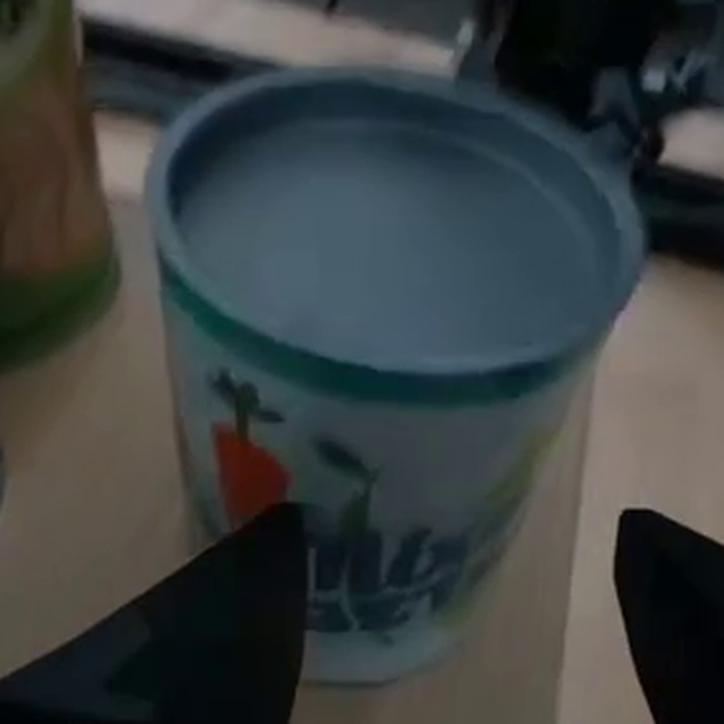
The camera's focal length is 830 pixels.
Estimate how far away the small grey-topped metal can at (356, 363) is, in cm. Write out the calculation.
Real size ≈ 5.6 cm
Edges: (161, 270), (545, 453)
Size in pixels = √((545 − 161)² + (453 − 270)²) = 425 px
Depth = focal length × real size ÷ size in pixels = 830 × 5.6 ÷ 425 = 10.9 cm
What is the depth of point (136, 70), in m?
0.505
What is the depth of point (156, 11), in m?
0.554
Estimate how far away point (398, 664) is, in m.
0.146
